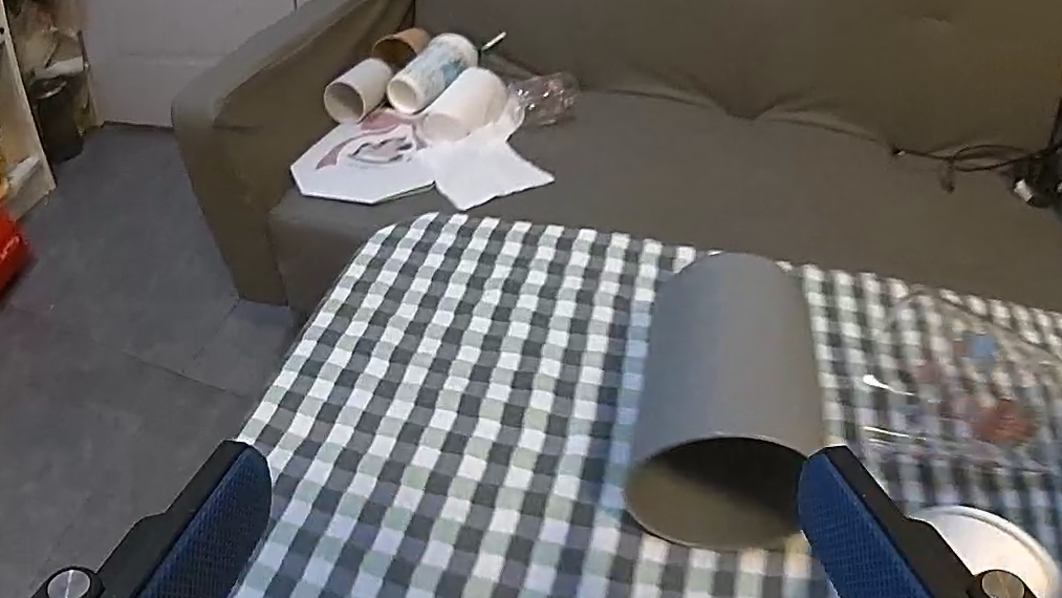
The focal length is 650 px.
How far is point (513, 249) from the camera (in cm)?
35.4
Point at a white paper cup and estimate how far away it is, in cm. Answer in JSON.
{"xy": [355, 94], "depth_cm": 89.9}
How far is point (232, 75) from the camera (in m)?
0.730
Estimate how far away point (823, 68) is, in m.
0.923
